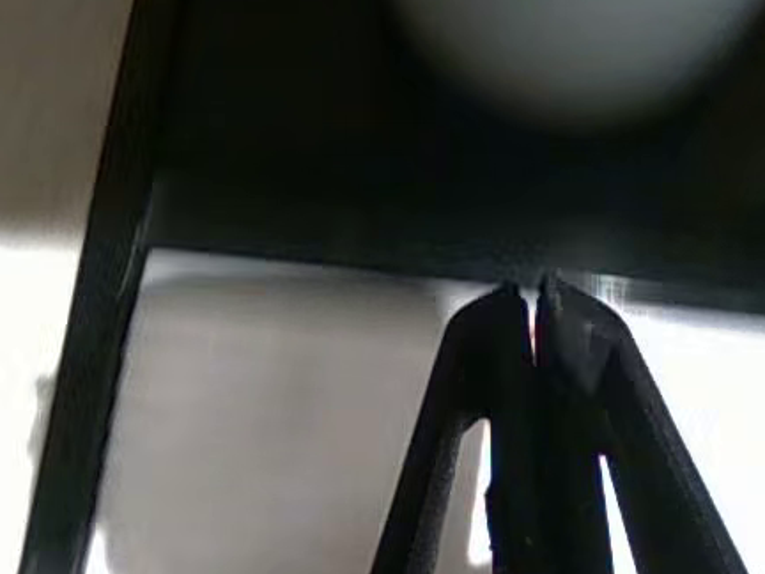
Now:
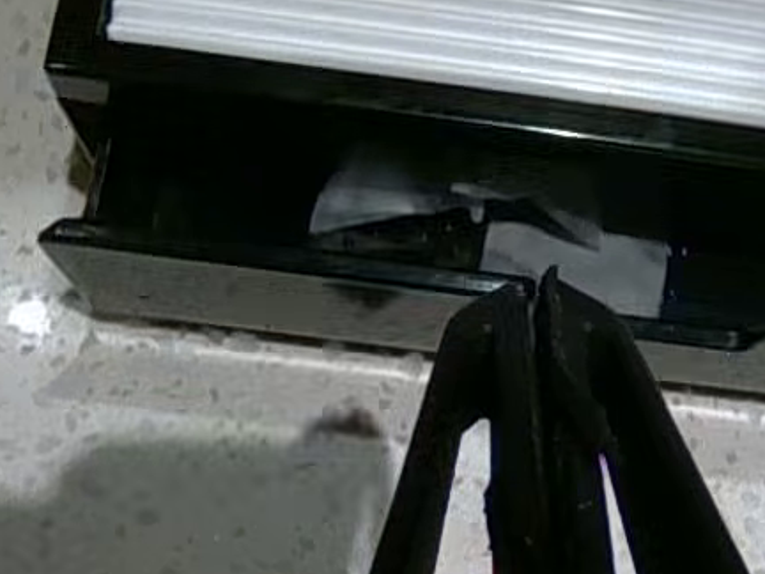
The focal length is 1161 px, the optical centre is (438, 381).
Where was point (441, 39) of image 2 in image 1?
out of view
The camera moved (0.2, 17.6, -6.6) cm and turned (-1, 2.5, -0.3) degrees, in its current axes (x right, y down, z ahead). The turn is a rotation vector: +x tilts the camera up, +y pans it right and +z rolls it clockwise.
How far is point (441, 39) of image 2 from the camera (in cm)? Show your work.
Match in image 1: out of view, so can't triangulate
Depth by eye ≈ 20.1 cm
